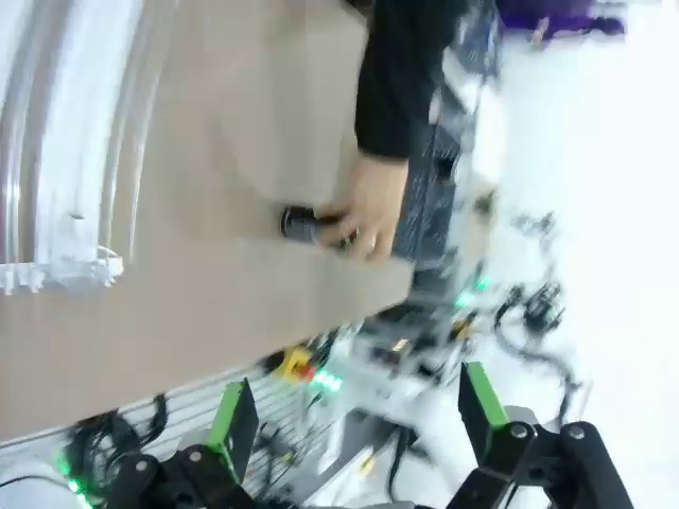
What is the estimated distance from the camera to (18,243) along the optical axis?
247 millimetres

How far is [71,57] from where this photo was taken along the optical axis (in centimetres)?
24.6

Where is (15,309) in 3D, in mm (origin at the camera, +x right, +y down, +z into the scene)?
(-292, 44, 256)

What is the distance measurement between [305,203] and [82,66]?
1.308 ft

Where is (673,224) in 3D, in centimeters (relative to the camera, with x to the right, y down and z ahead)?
(343.5, -37.5, 289.6)

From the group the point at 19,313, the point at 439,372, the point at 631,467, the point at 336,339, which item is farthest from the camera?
the point at 631,467

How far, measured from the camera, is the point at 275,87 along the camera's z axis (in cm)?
48.8

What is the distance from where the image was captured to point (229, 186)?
46.3cm

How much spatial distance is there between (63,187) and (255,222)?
0.911ft

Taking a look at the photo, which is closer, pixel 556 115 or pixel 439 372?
pixel 439 372

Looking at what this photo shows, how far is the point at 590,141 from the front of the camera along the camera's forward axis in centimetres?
331.5

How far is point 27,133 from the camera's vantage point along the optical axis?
0.769 ft

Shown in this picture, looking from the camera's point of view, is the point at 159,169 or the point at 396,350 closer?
the point at 159,169

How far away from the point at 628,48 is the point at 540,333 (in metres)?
4.314

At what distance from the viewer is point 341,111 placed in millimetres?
633

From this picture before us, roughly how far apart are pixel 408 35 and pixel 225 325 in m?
0.427

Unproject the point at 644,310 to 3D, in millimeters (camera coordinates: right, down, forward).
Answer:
(3139, 512, 3078)

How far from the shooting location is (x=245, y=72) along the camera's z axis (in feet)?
1.429

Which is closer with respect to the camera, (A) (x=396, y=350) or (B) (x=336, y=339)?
(B) (x=336, y=339)

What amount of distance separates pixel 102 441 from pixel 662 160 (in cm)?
464.6

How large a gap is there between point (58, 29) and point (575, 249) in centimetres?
418.9

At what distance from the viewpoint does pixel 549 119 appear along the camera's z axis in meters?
3.509

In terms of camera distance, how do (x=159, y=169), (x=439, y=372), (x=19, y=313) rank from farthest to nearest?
(x=439, y=372), (x=159, y=169), (x=19, y=313)
